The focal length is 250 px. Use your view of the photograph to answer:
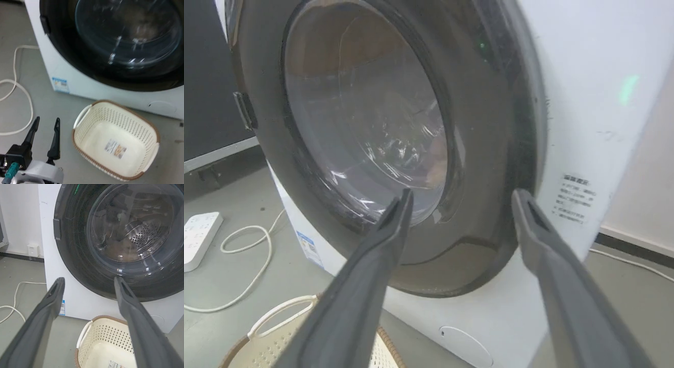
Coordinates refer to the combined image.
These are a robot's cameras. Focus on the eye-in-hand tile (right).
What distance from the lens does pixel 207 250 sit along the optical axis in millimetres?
807

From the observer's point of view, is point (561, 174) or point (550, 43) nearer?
point (550, 43)

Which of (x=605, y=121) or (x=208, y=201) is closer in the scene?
(x=605, y=121)

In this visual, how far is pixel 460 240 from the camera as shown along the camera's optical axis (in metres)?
0.263

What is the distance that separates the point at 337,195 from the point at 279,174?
12.4cm

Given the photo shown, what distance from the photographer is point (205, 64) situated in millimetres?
887

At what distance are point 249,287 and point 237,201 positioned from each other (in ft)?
1.523

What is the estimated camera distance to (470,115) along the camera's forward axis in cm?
20.1

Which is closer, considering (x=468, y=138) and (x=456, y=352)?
(x=468, y=138)

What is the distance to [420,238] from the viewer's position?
313 mm

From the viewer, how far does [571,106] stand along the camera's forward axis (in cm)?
18.2

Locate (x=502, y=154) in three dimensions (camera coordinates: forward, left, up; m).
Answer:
(0.193, -0.058, 0.023)

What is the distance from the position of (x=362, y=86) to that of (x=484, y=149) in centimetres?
24.8

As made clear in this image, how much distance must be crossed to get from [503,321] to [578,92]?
33.1 centimetres

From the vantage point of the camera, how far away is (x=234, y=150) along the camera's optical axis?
3.446ft

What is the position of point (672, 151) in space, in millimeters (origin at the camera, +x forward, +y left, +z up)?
(545, -605, 80)

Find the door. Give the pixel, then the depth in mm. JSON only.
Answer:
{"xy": [370, 127], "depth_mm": 403}

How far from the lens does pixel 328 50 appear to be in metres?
0.355
